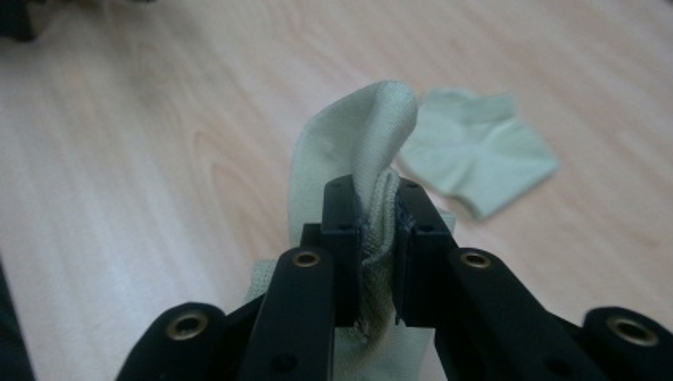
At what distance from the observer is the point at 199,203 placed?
215mm

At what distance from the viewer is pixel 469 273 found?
0.065 metres

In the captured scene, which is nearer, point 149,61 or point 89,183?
point 89,183

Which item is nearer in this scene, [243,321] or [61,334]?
[243,321]

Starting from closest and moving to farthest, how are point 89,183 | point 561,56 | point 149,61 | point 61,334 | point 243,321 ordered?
1. point 243,321
2. point 61,334
3. point 89,183
4. point 149,61
5. point 561,56

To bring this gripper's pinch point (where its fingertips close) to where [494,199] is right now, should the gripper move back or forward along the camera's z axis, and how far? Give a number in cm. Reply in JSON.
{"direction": "forward", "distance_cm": 11.0}

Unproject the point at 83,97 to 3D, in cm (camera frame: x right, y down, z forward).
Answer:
(-17.5, -6.4, 23.8)

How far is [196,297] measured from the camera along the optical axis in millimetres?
192

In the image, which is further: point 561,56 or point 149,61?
point 561,56

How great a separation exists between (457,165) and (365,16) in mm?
162

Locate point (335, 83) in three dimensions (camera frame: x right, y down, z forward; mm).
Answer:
(0, -82, 266)

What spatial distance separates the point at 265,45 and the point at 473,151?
0.591 ft

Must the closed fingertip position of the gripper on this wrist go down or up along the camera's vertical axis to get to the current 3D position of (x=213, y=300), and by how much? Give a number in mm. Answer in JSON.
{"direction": "down", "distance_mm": 55}

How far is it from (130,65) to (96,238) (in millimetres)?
132

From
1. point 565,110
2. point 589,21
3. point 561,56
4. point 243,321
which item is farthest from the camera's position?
point 589,21

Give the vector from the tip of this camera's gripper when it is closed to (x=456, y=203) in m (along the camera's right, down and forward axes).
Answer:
(0.072, 0.003, 0.120)

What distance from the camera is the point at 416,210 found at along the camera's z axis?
0.082 m

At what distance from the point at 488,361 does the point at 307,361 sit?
0.027 metres

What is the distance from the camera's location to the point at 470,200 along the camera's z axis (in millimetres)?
219

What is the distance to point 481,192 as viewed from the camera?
0.223 meters

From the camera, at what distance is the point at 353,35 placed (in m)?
0.290

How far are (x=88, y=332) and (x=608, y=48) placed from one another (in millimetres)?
457

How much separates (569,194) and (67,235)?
32.7 centimetres

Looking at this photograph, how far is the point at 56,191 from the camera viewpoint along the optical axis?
208mm

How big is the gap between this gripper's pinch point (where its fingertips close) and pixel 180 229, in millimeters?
141

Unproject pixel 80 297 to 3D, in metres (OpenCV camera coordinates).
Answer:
(-0.139, 0.059, 0.186)

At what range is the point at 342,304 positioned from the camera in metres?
0.078
